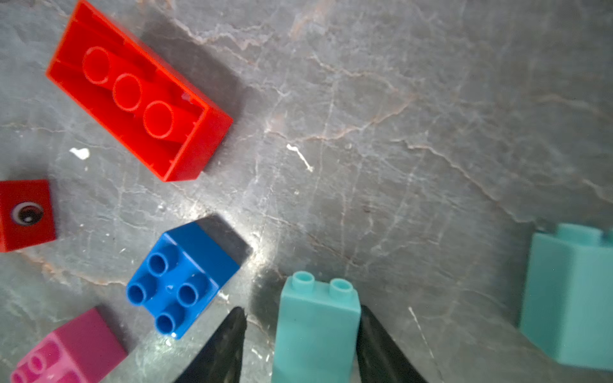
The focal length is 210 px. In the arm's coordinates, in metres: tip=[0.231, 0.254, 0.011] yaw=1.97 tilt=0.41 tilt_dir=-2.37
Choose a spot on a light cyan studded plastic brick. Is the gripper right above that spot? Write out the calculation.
Light cyan studded plastic brick: pixel (317, 334)
Spot straight below the gripper: (301, 313)
Error right in the picture ≈ 0.008 m
Error up in the picture ≈ 0.000 m
Picture right, in the arm's axes = (cos(yaw), sin(yaw)) = (cos(1.97), sin(1.97)) = (-0.389, 0.921)
Picture up, in the arm's axes = (-sin(yaw), cos(yaw)) = (-0.921, -0.389)
Move = error right × picture right + error up × picture up = 0.008 × (-0.389, 0.921) + 0.000 × (-0.921, -0.389) = (-0.003, 0.007) m
New position = tip + move = (0.231, 0.254) + (-0.003, 0.007) = (0.228, 0.261) m
Distance to move = √((-0.003)² + 0.007²) = 0.008 m
Lined up (within 0.02 m)? 0.008 < 0.02, so yes
